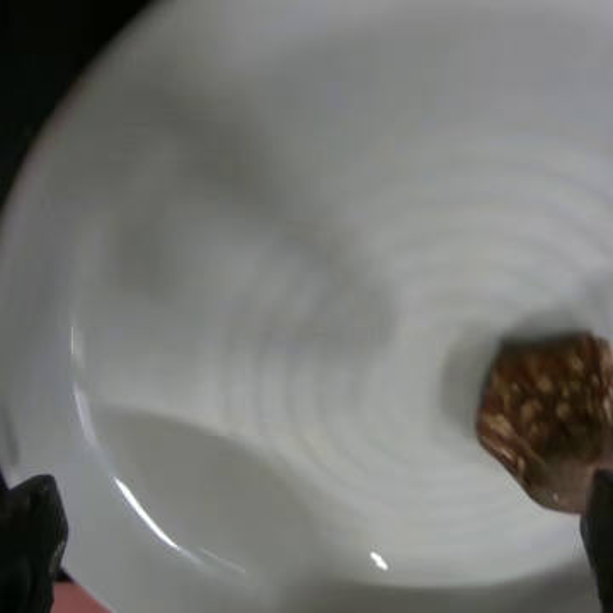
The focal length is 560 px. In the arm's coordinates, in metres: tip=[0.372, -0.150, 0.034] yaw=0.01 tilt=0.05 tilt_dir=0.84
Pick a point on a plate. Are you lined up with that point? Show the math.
Plate: pixel (295, 307)
Where the gripper would land: (319, 394)
Error right in the image ≈ -0.006 m
Error up in the image ≈ 0.022 m
Image right, in the arm's axes = (cos(yaw), sin(yaw)) = (cos(0.01), sin(0.01)) = (1.000, 0.010)
Image up, in the arm's axes = (-sin(yaw), cos(yaw)) = (-0.010, 1.000)
Move = error right × image right + error up × image up = -0.006 × (1.000, 0.010) + 0.022 × (-0.010, 1.000) = (-0.006, 0.022) m
Goal = tip + move = (0.372, -0.150) + (-0.006, 0.022) = (0.366, -0.128) m
Distance to move = √((-0.006)² + 0.022²) = 0.023 m
Lined up (within 0.02 m)? 0.023 ≥ 0.02, so no
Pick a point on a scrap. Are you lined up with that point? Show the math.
Scrap: pixel (557, 418)
Where the gripper would land: (319, 394)
Error right in the image ≈ 0.047 m
Error up in the image ≈ 0.005 m, ignoring height (the point only appears below the landing spot because of the viewpoint)
Image right, in the arm's axes = (cos(yaw), sin(yaw)) = (cos(0.01), sin(0.01)) = (1.000, 0.010)
Image up, in the arm's axes = (-sin(yaw), cos(yaw)) = (-0.010, 1.000)
Move = error right × image right + error up × image up = 0.047 × (1.000, 0.010) + 0.005 × (-0.010, 1.000) = (0.047, 0.005) m
Goal = tip + move = (0.372, -0.150) + (0.047, 0.005) = (0.419, -0.145) m
Distance to move = √(0.047² + 0.005²) = 0.047 m
Lined up (within 0.02 m)? 0.047 ≥ 0.02, so no
